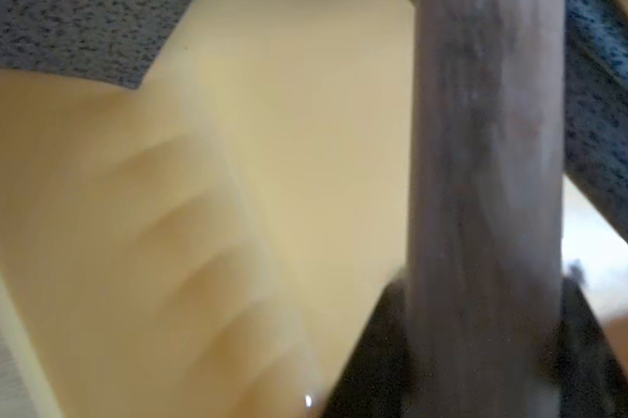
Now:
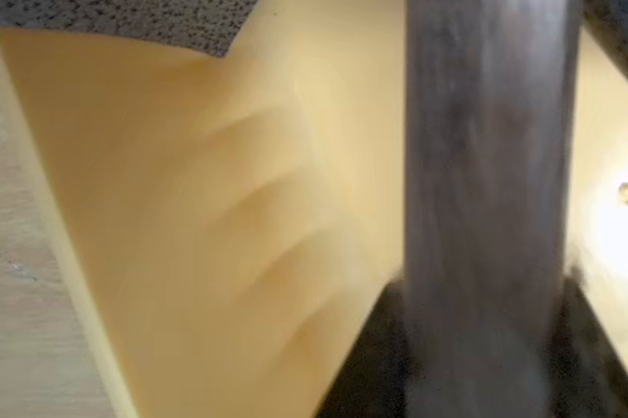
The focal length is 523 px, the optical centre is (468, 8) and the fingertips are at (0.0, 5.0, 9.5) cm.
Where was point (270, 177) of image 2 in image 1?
[185, 198]
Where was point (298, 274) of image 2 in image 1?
[216, 288]
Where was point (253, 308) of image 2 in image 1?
[172, 323]
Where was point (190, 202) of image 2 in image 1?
[108, 225]
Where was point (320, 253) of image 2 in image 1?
[237, 266]
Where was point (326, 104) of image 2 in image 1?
[236, 125]
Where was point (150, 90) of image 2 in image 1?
[64, 121]
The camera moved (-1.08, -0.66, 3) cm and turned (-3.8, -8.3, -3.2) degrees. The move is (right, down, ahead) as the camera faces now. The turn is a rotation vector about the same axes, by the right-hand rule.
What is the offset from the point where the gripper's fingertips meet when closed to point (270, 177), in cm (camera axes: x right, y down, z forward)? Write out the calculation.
Same point in image 1: (185, 198)
Lens distortion: small
With the camera's turn undone = (185, 198) rotated by (3.8, 8.3, 3.2) degrees = (273, 136)
Shift in y = 136 - 177 = -41 px
Pixels from centre = 136 - 8 = 128 px
Depth = (focal length * move down - pixels from centre * move ahead) / shift = (523 * (-0.66) - 128 * 3) / (-41) = (-345.18 - 384) / (-41) = -729.18 / (-41) = 17.8 cm
Right of the camera ~ -6.8 cm
Down from the camera ~ 5.4 cm
Offset = (right, down, depth) - fingertips = (-6.8, 5.4, 17.8) - (0.0, 5.0, 9.5) = (-6.8, 0.4, 8.3) cm
Between the fingers? no
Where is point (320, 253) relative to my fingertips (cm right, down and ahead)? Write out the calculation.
Same point in image 1: (237, 266)
Lens distortion: small
With the camera's turn undone = (237, 266) rotated by (3.8, 8.3, 3.2) degrees = (316, 202)
Shift in y = 202 - 253 = -51 px
Pixels from centre = 202 - 8 = 194 px
Depth = (focal length * move down - pixels from centre * move ahead) / shift = (523 * (-0.66) - 194 * 3) / (-51) = (-345.18 - 582) / (-51) = -927.18 / (-51) = 18.2 cm
Right of the camera ~ -5.2 cm
Down from the camera ~ 8.0 cm
Offset = (right, down, depth) - fingertips = (-5.2, 8.0, 18.2) - (0.0, 5.0, 9.5) = (-5.2, 3.0, 8.7) cm
Between the fingers? no
